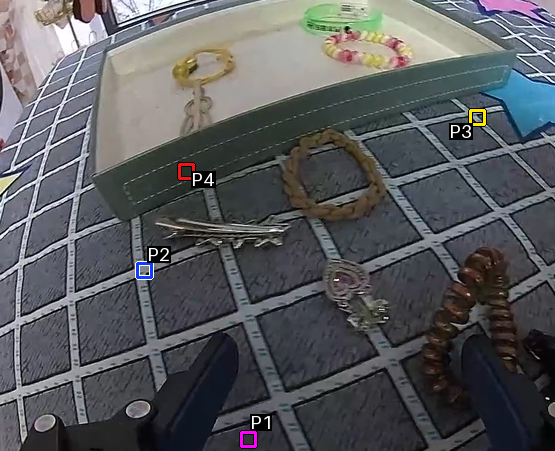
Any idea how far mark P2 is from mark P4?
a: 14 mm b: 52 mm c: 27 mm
b: 52 mm

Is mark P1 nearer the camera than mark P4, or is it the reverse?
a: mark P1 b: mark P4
a: mark P1

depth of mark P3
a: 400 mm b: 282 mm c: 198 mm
c: 198 mm

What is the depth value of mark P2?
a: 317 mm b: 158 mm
b: 158 mm

